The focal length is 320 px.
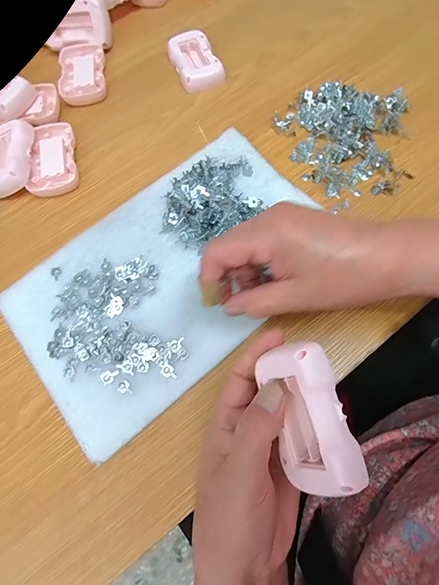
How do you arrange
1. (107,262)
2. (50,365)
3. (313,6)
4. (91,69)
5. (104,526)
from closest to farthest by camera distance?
(104,526), (50,365), (107,262), (91,69), (313,6)

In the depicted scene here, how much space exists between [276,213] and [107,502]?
0.836ft

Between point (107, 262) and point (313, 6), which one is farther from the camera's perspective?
point (313, 6)

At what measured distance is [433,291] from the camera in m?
0.199

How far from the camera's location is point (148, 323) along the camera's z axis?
11.40 inches

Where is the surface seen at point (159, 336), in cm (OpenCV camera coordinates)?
(-5.4, 3.9, 28.5)

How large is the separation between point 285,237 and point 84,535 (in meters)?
0.269

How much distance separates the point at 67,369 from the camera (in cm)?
27.8

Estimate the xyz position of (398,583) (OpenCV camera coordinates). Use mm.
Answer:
(121, 198, 217)

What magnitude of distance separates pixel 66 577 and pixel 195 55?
548 mm

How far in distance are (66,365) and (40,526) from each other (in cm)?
12.3

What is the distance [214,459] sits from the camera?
0.204 m

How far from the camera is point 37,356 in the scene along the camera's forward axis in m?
0.284

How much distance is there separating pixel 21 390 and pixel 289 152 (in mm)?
363

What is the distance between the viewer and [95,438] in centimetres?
26.2

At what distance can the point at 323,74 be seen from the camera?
40.7cm

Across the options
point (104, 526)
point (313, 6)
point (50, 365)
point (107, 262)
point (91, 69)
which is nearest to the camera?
point (104, 526)

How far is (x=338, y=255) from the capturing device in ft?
0.624

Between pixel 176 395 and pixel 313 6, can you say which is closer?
pixel 176 395

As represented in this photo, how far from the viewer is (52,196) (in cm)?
34.9

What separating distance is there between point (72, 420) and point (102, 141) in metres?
0.301

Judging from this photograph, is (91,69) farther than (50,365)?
Yes

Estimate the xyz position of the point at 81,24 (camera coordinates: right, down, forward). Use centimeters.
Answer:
(-17.8, -34.4, 41.2)
